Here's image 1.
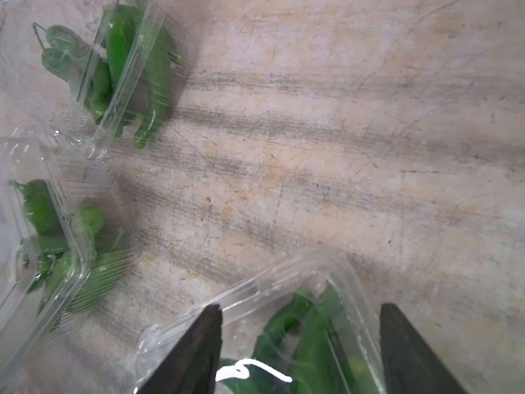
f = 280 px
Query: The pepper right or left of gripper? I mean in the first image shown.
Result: left
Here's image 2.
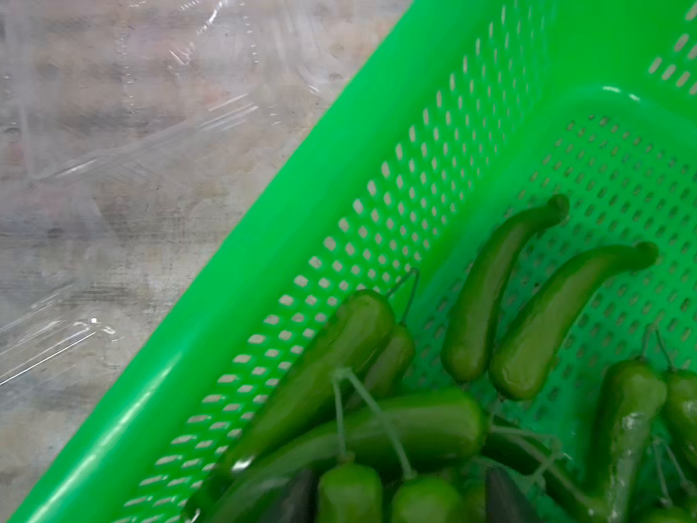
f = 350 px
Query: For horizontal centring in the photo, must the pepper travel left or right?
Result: left
